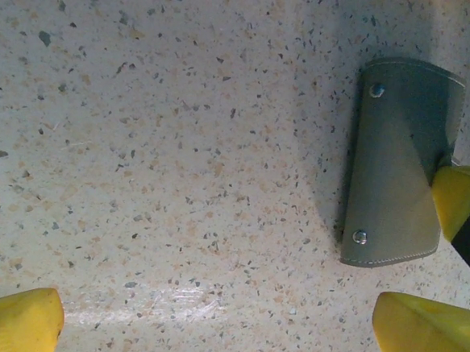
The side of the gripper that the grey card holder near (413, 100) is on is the right.
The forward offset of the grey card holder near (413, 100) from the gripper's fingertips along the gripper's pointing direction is 9.4cm.
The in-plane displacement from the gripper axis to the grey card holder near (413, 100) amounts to 9.8cm right and 4.3cm up.
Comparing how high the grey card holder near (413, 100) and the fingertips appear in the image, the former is higher.
